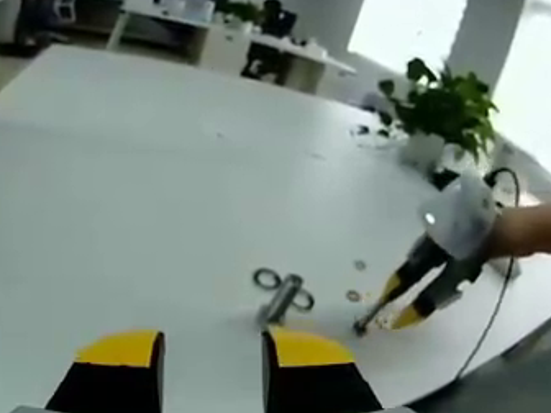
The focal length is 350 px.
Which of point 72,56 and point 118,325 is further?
point 72,56

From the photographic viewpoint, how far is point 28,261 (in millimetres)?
288

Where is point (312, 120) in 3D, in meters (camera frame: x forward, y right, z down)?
(1.072, 0.122, -0.268)

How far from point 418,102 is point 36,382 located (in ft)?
3.735

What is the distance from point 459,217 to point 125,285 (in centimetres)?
33.6

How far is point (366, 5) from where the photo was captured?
402.4cm

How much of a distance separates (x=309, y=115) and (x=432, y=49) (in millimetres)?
2747

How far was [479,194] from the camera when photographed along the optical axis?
0.285 meters

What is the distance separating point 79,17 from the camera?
3.738 m

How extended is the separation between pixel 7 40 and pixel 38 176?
12.699ft

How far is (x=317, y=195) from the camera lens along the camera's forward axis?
2.124 ft

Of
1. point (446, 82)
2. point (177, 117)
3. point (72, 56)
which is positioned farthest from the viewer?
point (446, 82)

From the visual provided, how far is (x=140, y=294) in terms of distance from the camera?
0.325 m

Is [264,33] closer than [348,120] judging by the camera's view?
No

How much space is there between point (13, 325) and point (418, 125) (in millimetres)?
1083

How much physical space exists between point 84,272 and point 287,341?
289 millimetres

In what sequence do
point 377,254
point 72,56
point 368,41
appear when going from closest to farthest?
point 377,254 → point 72,56 → point 368,41

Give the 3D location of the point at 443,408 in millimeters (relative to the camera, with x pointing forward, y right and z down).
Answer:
(332, 215, 243)

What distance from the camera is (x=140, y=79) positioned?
0.861 m

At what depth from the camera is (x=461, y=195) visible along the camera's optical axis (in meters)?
0.297

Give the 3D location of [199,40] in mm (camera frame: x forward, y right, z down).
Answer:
(3248, -743, -1729)

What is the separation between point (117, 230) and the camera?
0.381 m

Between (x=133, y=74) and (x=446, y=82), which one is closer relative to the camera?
(x=133, y=74)
